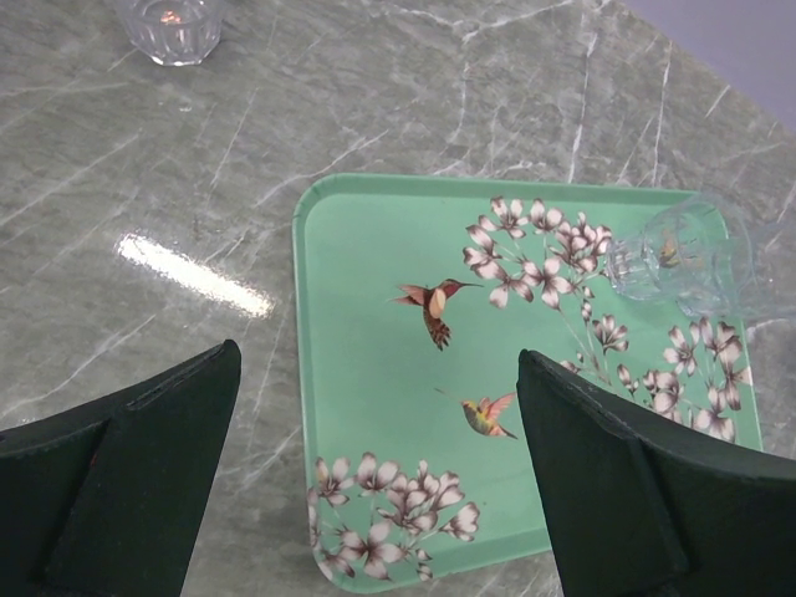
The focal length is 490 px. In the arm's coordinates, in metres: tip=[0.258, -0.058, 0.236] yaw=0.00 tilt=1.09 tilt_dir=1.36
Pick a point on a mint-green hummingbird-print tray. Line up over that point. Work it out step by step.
Mint-green hummingbird-print tray: at (421, 485)
Going straight down, the gripper lands at: (278, 374)
Gap right in the image ≈ 0.111 m
Gap up in the image ≈ -0.083 m
Image right, in the arm's axes = (cos(yaw), sin(yaw)) = (cos(0.00), sin(0.00)) = (1.000, 0.000)
Image up, in the arm's axes = (-sin(yaw), cos(yaw)) = (0.000, 1.000)
Move = gap right × image right + gap up × image up = 0.111 × (1.000, 0.000) + (-0.083) × (0.000, 1.000) = (0.111, -0.083) m
New position = tip + move = (0.258, -0.058) + (0.111, -0.083) = (0.369, -0.141) m
Length of the move = √(0.111² + (-0.083)²) = 0.139 m
Lined up before the move (within 0.02 m)? 0.139 ≥ 0.02, so no
